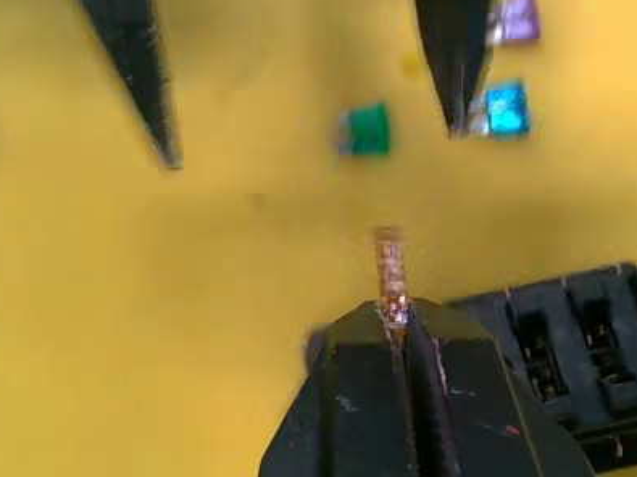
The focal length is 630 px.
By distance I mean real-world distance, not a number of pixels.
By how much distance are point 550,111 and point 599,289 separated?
0.268 feet

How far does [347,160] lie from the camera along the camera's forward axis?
20.5 centimetres

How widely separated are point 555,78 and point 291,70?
9.0 cm

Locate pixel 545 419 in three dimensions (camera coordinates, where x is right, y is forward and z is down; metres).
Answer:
(0.025, 0.068, 0.020)

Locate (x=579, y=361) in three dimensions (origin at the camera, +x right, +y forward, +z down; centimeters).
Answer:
(6.0, 14.1, 2.8)

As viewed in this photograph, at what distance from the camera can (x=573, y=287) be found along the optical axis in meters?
0.149

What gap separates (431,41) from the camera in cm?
15.7

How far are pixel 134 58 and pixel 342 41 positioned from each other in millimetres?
111

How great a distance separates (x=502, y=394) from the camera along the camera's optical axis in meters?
0.070

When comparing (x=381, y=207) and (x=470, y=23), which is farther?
(x=381, y=207)

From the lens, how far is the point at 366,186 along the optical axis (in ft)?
0.657

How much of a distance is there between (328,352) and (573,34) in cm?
18.6

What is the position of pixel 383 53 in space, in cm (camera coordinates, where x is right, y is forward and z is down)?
(2.2, 22.2, -6.4)

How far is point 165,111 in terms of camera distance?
135mm

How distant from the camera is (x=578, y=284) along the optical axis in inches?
5.85

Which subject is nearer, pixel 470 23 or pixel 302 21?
pixel 470 23

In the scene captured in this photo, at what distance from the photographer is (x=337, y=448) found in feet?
0.207

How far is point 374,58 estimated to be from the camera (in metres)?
0.221

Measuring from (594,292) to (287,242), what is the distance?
8.9 cm
